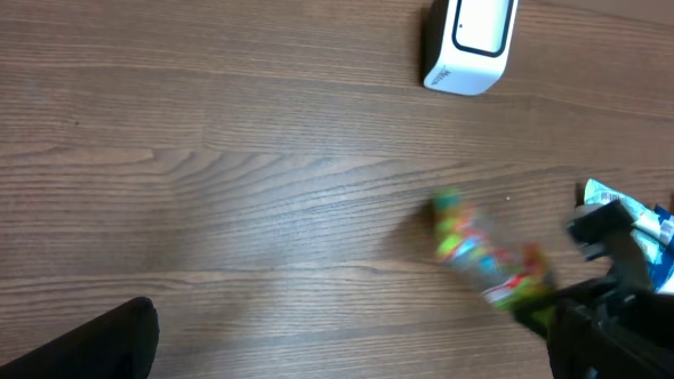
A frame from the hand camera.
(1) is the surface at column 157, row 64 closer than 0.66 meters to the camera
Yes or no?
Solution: yes
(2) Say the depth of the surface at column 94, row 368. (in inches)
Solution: 2.9
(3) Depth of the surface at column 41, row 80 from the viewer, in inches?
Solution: 14.5
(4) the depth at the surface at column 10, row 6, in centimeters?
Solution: 37.2
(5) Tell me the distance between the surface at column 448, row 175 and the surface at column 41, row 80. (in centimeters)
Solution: 45.0
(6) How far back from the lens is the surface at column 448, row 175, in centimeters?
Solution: 46.5
